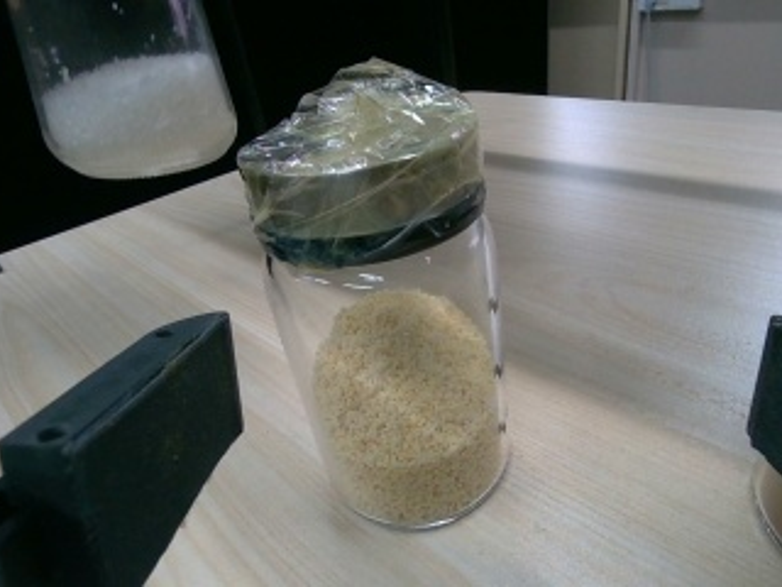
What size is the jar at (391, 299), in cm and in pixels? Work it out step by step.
Real size ≈ 12.3 cm
Edge pixels: (341, 71), (441, 523)
Apparent size = sqrt((441 - 341)^2 + (523 - 71)^2) = 463 px
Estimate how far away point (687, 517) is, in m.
0.150
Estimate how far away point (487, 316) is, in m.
0.137
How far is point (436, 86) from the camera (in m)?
0.122
